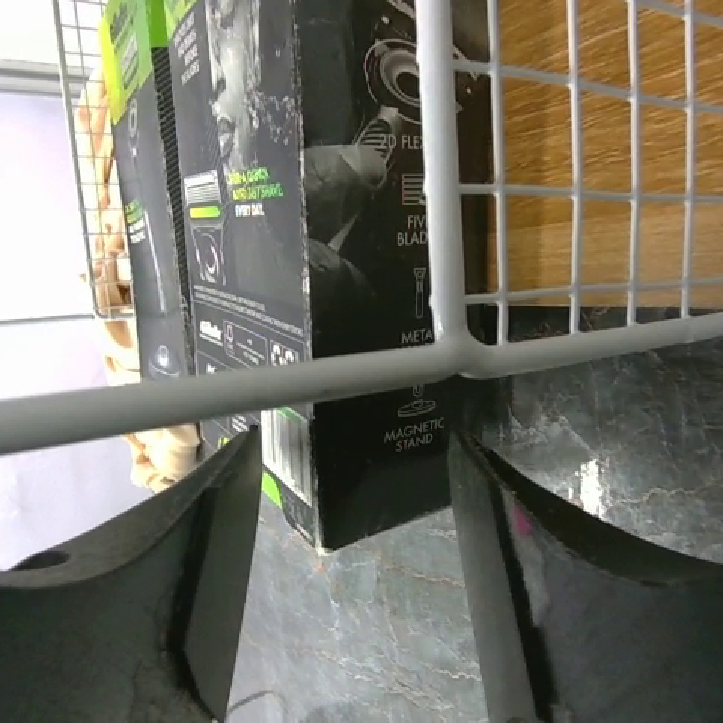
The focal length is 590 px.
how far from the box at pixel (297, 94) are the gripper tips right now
About 8.2 centimeters straight-line.
